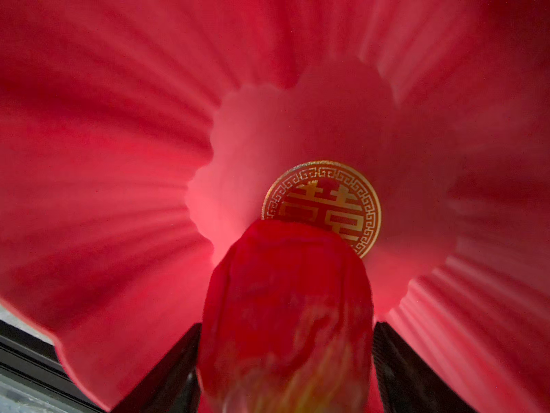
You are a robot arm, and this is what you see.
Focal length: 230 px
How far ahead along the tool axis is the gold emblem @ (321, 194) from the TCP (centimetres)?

4.2 cm forward.

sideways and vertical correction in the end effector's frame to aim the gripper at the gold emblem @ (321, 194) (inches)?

The in-plane displacement from the gripper axis to the gold emblem @ (321, 194) amounts to 0.7 in right and 1.6 in up.

